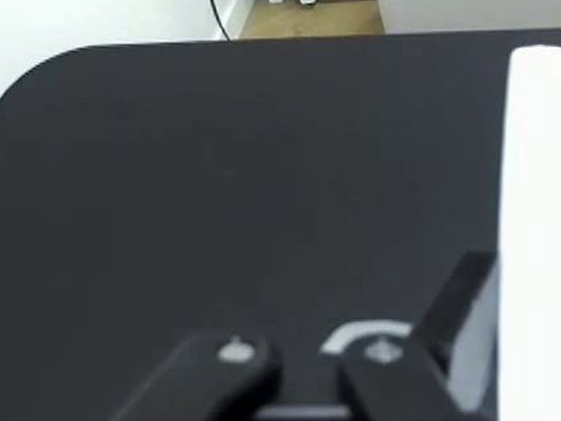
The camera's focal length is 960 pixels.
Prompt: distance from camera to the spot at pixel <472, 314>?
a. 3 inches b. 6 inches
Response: b

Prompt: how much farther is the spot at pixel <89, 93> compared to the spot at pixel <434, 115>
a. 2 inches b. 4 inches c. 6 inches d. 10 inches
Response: b

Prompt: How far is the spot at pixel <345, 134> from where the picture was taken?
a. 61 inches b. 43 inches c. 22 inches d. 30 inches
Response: c

